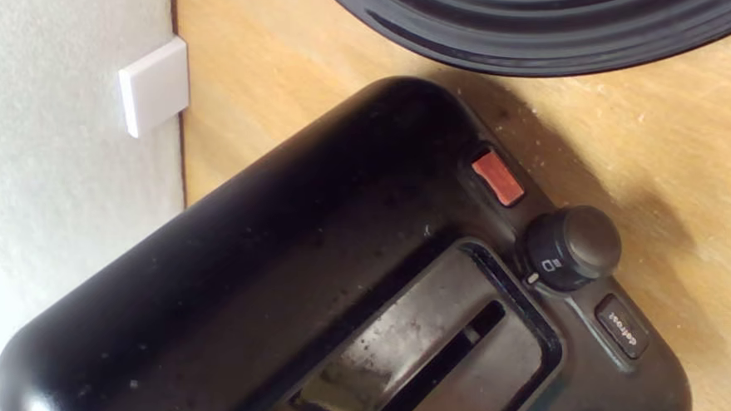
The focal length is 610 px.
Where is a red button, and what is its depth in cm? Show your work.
Pixel: (487, 166)
Edges: (481, 156), (516, 200)
Apparent size = sqrt((516 - 481)^2 + (200 - 156)^2) = 56 px
True size ≈ 2.0 cm
Distance from the camera = focal length * true size / apparent size = 610 * 2.0 / 56 = 21.8 cm
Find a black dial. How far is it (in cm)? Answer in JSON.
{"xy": [573, 245], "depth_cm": 20.5}
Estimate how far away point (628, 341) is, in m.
0.22
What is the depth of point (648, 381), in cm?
22.0
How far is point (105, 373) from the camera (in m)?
0.18
